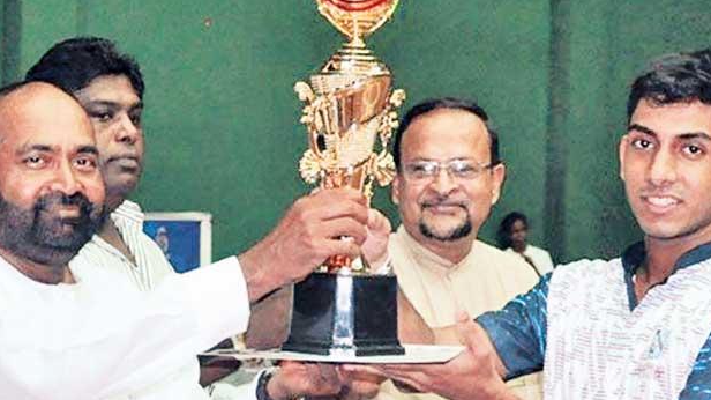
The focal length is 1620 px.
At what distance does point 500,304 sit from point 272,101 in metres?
4.57

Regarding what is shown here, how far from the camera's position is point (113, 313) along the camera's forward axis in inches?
110

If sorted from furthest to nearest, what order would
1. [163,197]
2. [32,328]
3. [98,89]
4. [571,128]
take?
1. [571,128]
2. [163,197]
3. [98,89]
4. [32,328]

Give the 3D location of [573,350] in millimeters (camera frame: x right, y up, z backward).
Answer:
(409, -283, -3048)

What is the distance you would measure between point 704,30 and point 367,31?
7276 mm

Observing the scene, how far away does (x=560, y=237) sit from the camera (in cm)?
959

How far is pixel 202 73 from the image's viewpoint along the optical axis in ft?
27.3

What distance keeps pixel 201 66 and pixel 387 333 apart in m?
5.28

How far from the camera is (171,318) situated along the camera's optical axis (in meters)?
2.85

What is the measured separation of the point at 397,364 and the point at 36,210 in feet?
2.43

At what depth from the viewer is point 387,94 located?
3302 mm

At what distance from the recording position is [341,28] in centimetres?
343

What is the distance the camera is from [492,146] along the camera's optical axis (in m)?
4.37

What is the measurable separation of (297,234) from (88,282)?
0.47 m

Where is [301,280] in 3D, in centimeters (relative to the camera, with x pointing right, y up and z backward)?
(-11, -16, -320)

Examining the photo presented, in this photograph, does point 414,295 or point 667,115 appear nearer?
point 667,115

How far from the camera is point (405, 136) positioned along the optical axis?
14.1ft

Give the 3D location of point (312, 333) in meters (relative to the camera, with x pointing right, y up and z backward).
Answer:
(-0.08, -0.26, -3.18)

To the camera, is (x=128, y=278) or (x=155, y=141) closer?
(x=128, y=278)

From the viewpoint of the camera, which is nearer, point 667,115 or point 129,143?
point 667,115

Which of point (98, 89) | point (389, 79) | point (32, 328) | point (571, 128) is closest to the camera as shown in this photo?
point (32, 328)

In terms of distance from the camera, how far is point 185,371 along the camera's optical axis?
11.2ft

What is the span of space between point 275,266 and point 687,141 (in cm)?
80
